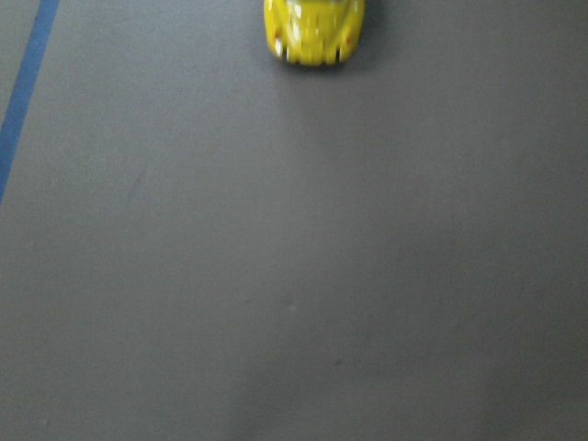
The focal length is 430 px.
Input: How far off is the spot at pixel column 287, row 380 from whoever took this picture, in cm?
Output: 16.7 cm
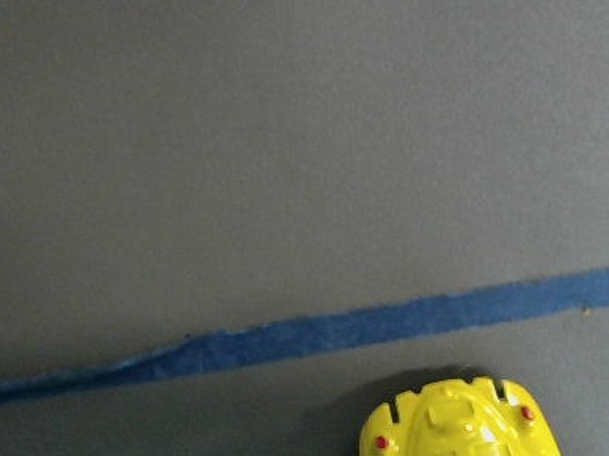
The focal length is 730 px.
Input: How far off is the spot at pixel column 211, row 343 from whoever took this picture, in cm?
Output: 16.8 cm
